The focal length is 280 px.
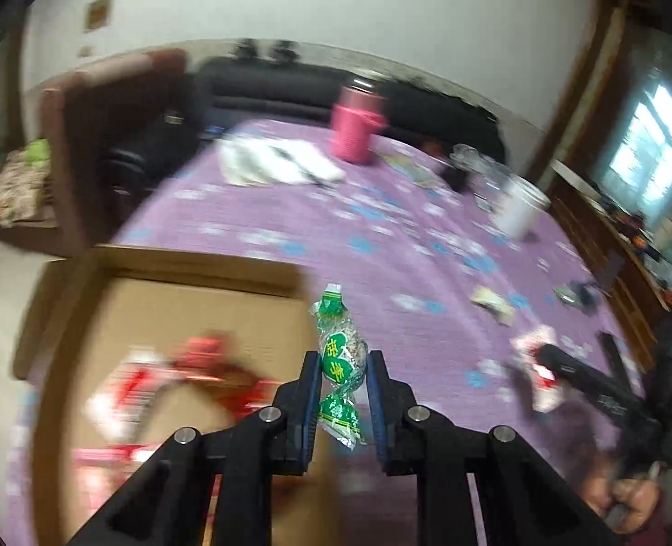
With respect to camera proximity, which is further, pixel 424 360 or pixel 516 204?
pixel 516 204

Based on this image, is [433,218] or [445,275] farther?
[433,218]

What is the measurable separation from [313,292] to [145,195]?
3.564 ft

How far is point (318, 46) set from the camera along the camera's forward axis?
1.194 meters

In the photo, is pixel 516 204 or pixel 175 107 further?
pixel 175 107

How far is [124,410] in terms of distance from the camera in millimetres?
133

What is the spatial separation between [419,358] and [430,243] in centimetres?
18.5

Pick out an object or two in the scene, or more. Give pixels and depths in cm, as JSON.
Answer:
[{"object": "cardboard box", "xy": [200, 271], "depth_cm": 22.8}]

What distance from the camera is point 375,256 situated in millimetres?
334

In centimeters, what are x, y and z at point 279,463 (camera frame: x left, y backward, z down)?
(1.6, -6.2, 5.1)

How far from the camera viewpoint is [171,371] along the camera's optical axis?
170 millimetres

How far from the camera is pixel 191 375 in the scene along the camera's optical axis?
0.154 metres

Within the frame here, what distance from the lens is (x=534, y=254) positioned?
46.0cm

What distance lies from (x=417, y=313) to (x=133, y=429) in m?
0.278

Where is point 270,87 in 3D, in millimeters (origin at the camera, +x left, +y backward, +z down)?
(331, -1159, -927)

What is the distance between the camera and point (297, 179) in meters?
0.420

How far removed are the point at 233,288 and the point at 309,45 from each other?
5.231ft

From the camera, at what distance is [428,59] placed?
3.956ft
